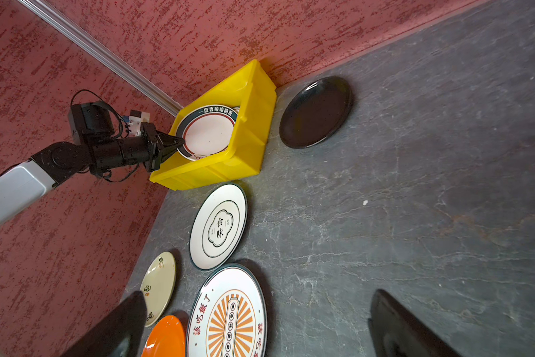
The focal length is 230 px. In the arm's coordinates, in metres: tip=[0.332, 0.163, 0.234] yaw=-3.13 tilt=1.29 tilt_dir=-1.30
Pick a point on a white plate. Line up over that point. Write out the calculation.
White plate: pixel (220, 219)
Where the gripper would land: (405, 350)
Offset right in the picture ~ -0.273 m
Offset up in the picture ~ 0.239 m
Picture right, in the arm's axes = (cos(yaw), sin(yaw)) = (cos(-3.13), sin(-3.13)) = (-1.000, -0.012)
Picture up, in the arm's axes = (-sin(yaw), cos(yaw)) = (0.012, -1.000)
Move = offset right * picture right + offset up * picture up = -0.273 * (-1.000, -0.012) + 0.239 * (0.012, -1.000) = (0.276, -0.236) m
Goal = tip + move = (0.332, 0.163) + (0.276, -0.236) = (0.608, -0.073) m
Length of the move = sqrt(0.276**2 + (-0.236)**2) = 0.363 m
Already lined up (within 0.02 m)? 0.363 >= 0.02, so no
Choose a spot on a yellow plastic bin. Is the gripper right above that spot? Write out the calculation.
Yellow plastic bin: pixel (254, 115)
Where the gripper would land: (405, 350)
Offset right in the picture ~ -0.117 m
Offset up in the picture ~ 0.386 m
Picture right, in the arm's axes = (cos(yaw), sin(yaw)) = (cos(-3.13), sin(-3.13)) = (-1.000, -0.012)
Picture up, in the arm's axes = (-sin(yaw), cos(yaw)) = (0.012, -1.000)
Move = offset right * picture right + offset up * picture up = -0.117 * (-1.000, -0.012) + 0.386 * (0.012, -1.000) = (0.122, -0.385) m
Goal = tip + move = (0.332, 0.163) + (0.122, -0.385) = (0.454, -0.222) m
Length of the move = sqrt(0.122**2 + (-0.385)**2) = 0.404 m
Lined up (within 0.02 m)? 0.404 >= 0.02, so no
